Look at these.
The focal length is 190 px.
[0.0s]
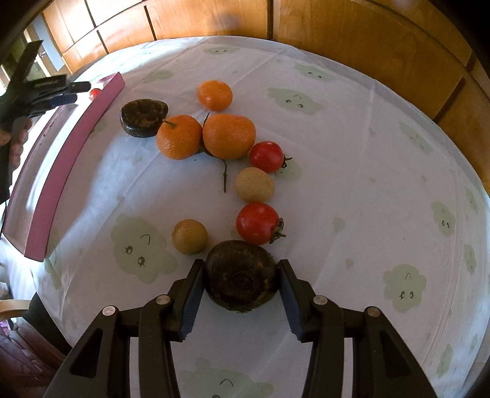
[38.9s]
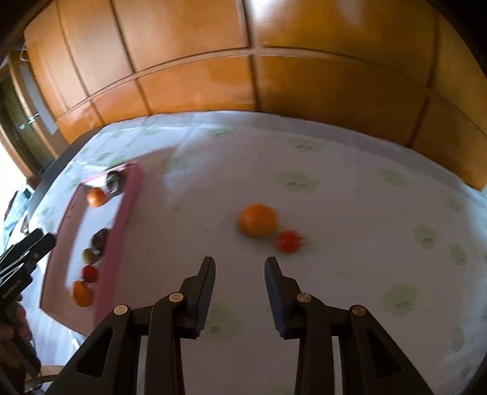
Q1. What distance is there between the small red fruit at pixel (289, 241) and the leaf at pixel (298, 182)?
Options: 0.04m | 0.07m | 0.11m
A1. 0.11m

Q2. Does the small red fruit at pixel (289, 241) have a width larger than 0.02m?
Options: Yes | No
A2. Yes

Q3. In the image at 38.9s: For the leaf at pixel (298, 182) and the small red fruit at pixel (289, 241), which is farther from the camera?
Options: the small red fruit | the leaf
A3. the leaf

